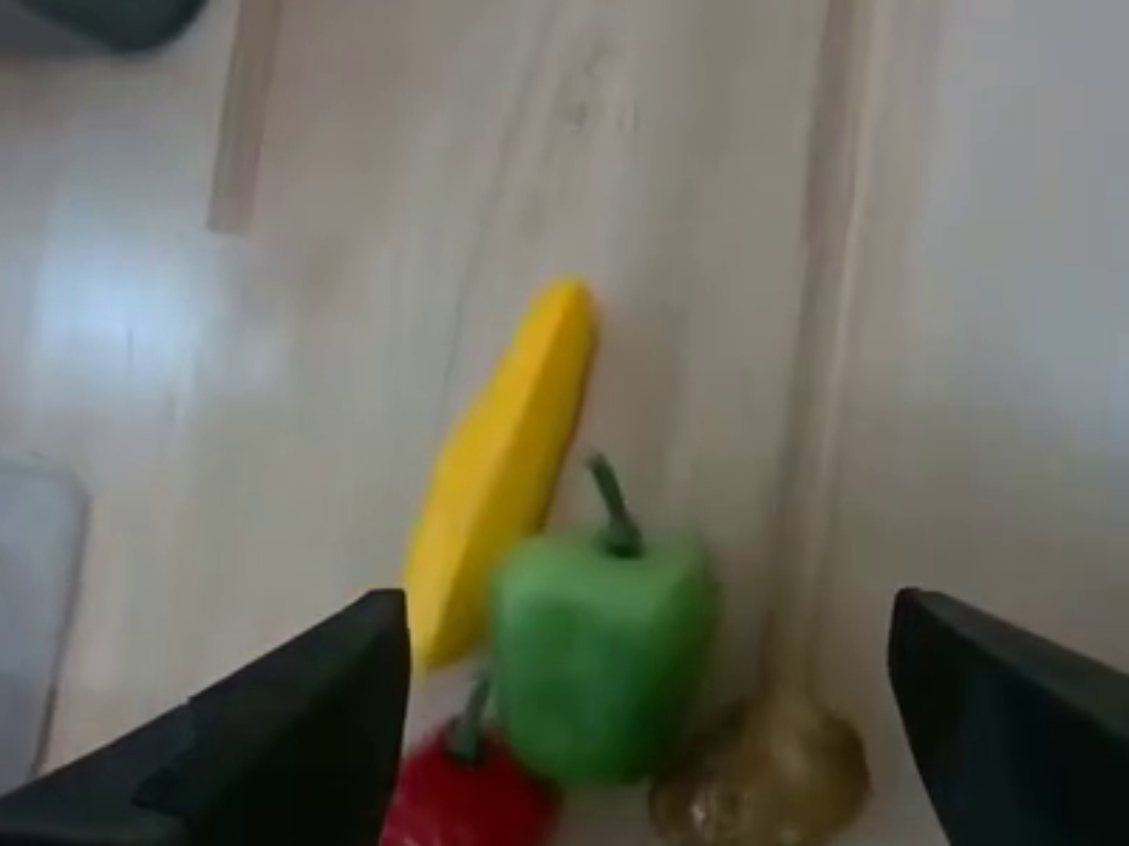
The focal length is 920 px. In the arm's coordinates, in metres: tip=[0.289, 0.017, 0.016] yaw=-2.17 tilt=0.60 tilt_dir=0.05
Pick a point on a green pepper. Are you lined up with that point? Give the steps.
Green pepper: pixel (606, 643)
Going straight down, the gripper lands at: (671, 623)
Gap right in the picture ≈ -0.008 m
Gap up in the picture ≈ -0.003 m
Picture right, in the arm's axes = (cos(yaw), sin(yaw)) = (cos(-2.17), sin(-2.17)) = (-0.564, -0.826)
Picture up, in the arm's axes = (-sin(yaw), cos(yaw)) = (0.826, -0.564)
Move = gap right × picture right + gap up × picture up = -0.008 × (-0.564, -0.826) + (-0.003) × (0.826, -0.564) = (0.002, 0.008) m
Goal = tip + move = (0.289, 0.017) + (0.002, 0.008) = (0.291, 0.025) m
Distance to move = √(0.002² + 0.008²) = 0.008 m
Lined up (within 0.02 m)? 0.008 < 0.02, so yes
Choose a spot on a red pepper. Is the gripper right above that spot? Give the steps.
Red pepper: pixel (451, 833)
Going straight down, the gripper lands at: (671, 623)
Gap right in the picture ≈ -0.033 m
Gap up in the picture ≈ -0.030 m
Picture right, in the arm's axes = (cos(yaw), sin(yaw)) = (cos(-2.17), sin(-2.17)) = (-0.564, -0.826)
Picture up, in the arm's axes = (-sin(yaw), cos(yaw)) = (0.826, -0.564)
Move = gap right × picture right + gap up × picture up = -0.033 × (-0.564, -0.826) + (-0.030) × (0.826, -0.564) = (-0.006, 0.044) m
Goal = tip + move = (0.289, 0.017) + (-0.006, 0.044) = (0.283, 0.061) m
Distance to move = √((-0.006)² + 0.044²) = 0.044 m
Lined up (within 0.02 m)? 0.044 ≥ 0.02, so no
